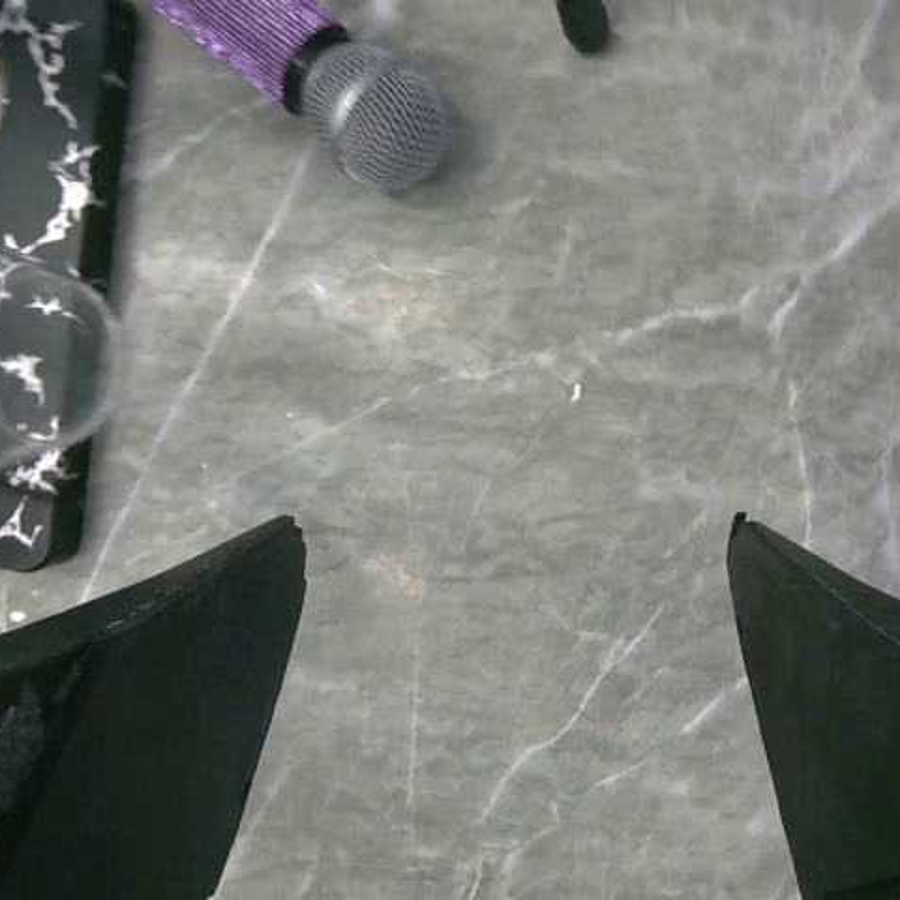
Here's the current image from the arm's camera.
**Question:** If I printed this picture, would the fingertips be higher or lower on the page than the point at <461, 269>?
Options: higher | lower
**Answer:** lower

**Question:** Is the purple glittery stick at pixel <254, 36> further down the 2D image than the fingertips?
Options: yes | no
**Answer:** no

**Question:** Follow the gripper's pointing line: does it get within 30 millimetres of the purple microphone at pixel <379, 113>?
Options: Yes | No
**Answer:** No

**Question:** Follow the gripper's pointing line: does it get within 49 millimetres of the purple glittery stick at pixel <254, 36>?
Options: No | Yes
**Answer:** No

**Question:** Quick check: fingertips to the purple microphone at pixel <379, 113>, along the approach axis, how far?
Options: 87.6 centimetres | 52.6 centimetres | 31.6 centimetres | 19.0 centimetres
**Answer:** 19.0 centimetres

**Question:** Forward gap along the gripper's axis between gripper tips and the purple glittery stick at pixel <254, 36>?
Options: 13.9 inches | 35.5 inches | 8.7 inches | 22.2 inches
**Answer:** 8.7 inches

